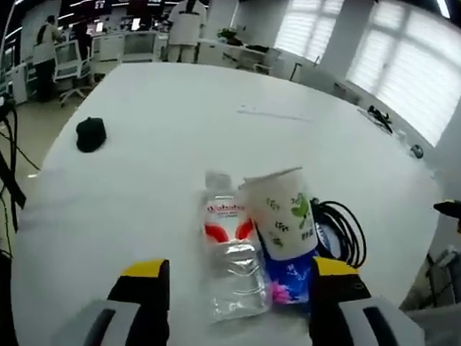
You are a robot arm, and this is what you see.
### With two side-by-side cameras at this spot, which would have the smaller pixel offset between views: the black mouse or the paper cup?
the black mouse

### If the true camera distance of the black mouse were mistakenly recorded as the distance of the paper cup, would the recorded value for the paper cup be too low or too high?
too high

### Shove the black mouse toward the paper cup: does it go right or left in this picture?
right

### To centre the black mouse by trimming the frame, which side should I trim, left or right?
right

